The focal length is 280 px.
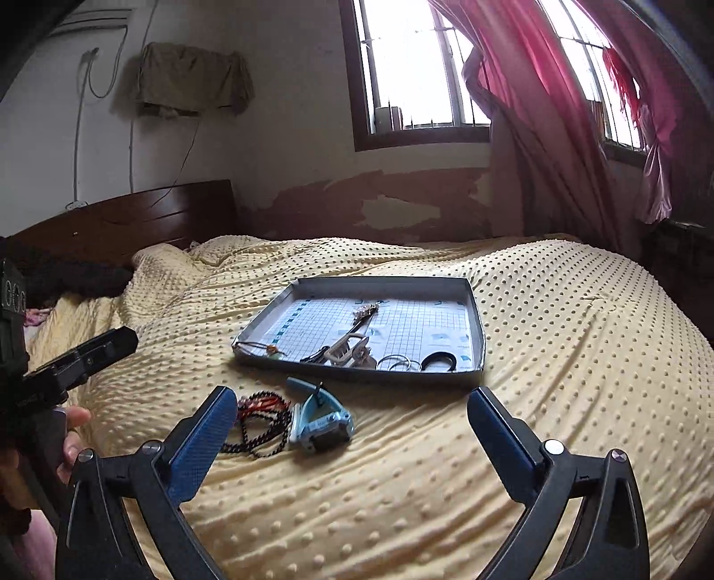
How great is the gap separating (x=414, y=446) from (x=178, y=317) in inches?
20.27

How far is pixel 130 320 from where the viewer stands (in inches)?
20.61

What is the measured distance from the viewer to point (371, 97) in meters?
1.066

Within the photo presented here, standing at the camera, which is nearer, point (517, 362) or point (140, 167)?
point (517, 362)

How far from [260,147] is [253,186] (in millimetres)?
249

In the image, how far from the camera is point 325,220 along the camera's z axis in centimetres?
138.0

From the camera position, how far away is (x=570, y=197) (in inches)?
29.90

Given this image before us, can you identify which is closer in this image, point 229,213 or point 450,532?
point 450,532

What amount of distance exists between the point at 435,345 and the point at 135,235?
1.375 m

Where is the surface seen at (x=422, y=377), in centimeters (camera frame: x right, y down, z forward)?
(7.8, 7.3, 29.3)

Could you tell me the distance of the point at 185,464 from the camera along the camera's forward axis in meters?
0.063

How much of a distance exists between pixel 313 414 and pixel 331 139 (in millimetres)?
1323

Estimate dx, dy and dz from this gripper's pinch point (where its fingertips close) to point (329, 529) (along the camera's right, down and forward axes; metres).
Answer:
(-0.018, 0.130, 0.031)

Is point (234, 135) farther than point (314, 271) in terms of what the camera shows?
Yes

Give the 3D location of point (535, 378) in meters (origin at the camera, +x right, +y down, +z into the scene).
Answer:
(0.214, 0.079, 0.263)

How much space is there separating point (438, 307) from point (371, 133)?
1.060 meters

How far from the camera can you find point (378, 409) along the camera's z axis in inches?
11.38

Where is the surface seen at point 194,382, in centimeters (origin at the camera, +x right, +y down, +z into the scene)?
(-22.1, 10.0, 33.3)

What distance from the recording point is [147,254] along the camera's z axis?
31.62 inches

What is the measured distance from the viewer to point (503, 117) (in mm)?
804

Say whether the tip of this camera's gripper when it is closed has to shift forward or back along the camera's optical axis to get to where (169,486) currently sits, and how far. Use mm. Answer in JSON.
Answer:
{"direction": "back", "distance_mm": 76}

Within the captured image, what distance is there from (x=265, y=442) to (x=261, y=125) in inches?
65.81

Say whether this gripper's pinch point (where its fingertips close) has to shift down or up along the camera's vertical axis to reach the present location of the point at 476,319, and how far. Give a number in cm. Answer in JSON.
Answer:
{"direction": "up", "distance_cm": 2.5}

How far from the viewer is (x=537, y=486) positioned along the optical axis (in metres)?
0.053

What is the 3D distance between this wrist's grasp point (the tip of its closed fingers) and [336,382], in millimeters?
211

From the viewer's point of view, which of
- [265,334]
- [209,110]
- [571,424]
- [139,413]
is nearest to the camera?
[571,424]

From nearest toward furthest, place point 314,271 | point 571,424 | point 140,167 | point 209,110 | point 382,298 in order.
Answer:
point 571,424 < point 382,298 < point 314,271 < point 140,167 < point 209,110
